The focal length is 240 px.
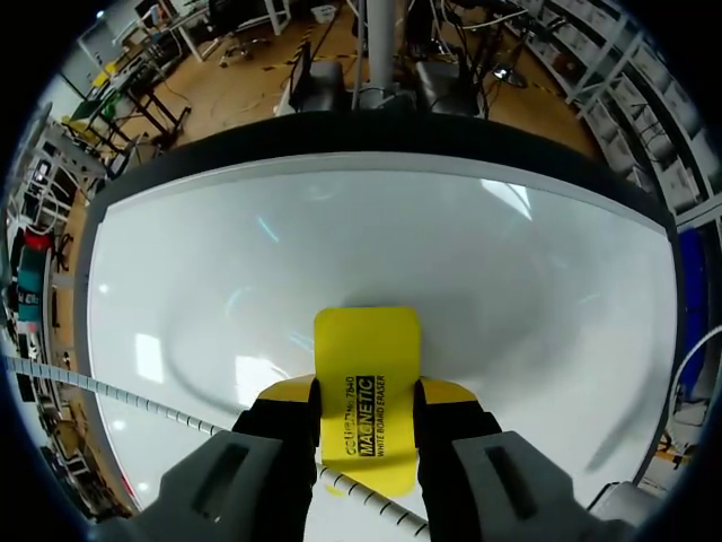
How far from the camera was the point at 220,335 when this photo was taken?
13.2 centimetres

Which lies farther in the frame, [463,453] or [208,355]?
[208,355]

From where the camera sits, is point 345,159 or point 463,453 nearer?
point 463,453

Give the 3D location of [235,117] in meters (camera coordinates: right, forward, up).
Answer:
(-0.837, 1.094, 1.005)

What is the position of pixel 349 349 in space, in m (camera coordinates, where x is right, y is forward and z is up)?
(-0.007, 0.097, -0.031)

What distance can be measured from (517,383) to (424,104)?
0.969 metres

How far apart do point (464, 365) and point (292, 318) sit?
105 mm

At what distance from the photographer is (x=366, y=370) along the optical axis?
0.310 feet

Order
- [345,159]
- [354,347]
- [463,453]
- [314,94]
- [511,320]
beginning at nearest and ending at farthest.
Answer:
[463,453], [354,347], [511,320], [345,159], [314,94]

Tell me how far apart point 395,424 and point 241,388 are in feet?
0.329

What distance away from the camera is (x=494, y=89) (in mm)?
1069

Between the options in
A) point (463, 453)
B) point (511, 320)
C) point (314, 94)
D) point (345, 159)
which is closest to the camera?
point (463, 453)

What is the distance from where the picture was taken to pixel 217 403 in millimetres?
125

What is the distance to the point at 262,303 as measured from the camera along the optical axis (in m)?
0.135

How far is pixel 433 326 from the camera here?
0.130m

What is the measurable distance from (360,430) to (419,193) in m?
0.137

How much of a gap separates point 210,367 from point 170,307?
0.059 metres

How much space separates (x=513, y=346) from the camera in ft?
0.412

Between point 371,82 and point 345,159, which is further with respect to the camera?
point 371,82

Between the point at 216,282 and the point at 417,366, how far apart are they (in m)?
0.135

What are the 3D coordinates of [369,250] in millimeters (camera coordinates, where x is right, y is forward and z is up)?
(2, 138, 15)

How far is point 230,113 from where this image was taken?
1.107m

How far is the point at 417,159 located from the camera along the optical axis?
14.7 cm
